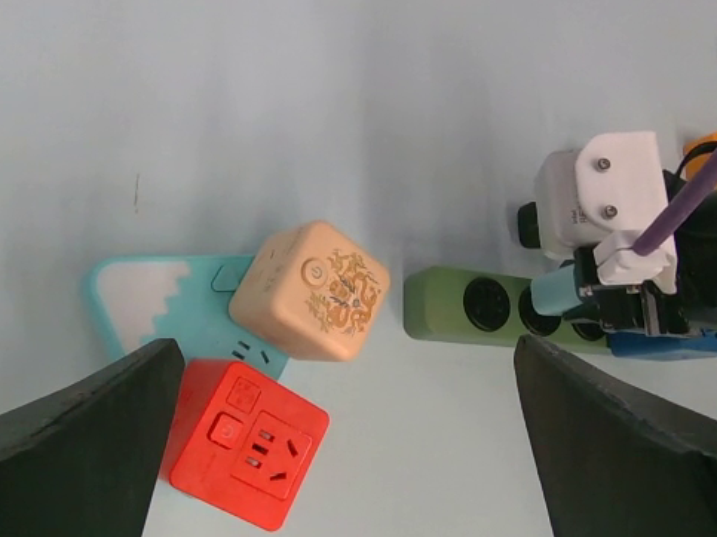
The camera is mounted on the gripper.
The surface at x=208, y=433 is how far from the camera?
242 millimeters
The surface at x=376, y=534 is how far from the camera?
355 millimeters
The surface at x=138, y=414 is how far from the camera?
118 millimeters
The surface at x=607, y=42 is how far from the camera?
547 millimeters
